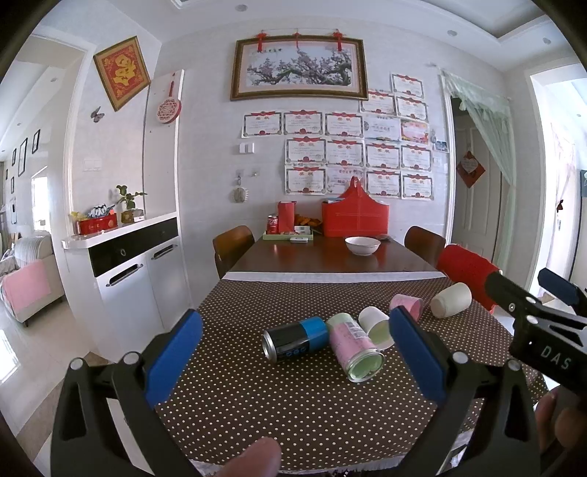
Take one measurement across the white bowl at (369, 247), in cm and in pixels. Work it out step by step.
Physical size ≈ 15.1 cm
Edges: (346, 246), (379, 246)
Size in pixels = 379 - 346 = 33 px
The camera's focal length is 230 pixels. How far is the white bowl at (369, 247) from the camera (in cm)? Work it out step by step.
Depth = focal length * physical size / size in pixels = 230 * 15.1 / 33 = 105.2 cm
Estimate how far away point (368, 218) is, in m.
1.33
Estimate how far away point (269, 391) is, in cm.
31.1
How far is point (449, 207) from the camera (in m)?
1.47
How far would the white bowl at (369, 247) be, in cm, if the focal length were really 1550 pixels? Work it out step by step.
Depth = focal length * physical size / size in pixels = 1550 * 15.1 / 33 = 709.2 cm
